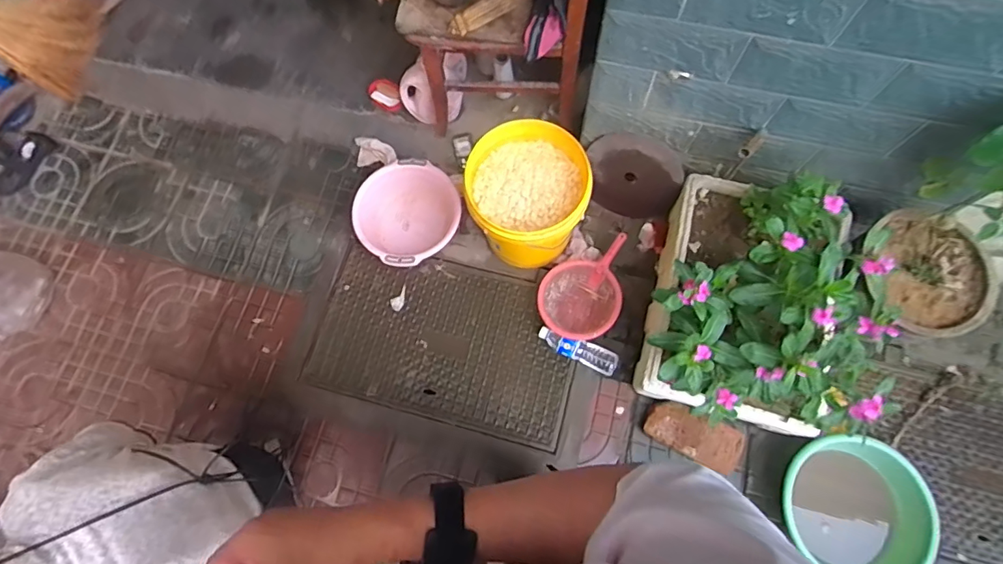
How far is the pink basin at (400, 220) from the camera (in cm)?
148.4
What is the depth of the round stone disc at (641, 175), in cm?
135.0
